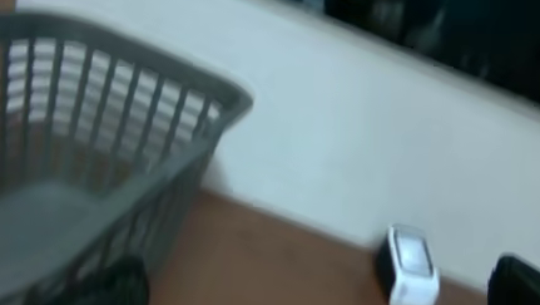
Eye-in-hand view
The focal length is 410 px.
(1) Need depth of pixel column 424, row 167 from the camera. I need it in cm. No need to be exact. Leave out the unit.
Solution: 75
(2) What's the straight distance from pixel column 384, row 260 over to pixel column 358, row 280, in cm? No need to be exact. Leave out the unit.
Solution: 6
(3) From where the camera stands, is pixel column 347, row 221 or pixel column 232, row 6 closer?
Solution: pixel column 232, row 6
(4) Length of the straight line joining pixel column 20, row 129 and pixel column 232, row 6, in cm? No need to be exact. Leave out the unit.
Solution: 36
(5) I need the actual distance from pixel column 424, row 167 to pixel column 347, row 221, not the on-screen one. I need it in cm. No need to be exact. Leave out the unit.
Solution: 19
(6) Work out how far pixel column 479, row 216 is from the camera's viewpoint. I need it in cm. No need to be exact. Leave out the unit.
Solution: 76
